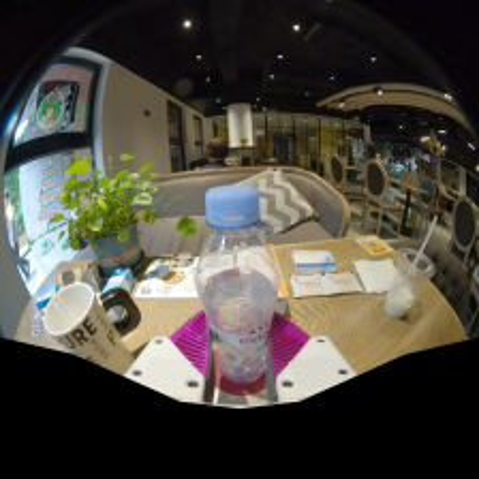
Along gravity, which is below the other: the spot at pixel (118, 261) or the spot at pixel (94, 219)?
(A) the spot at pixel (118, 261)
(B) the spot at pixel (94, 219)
A
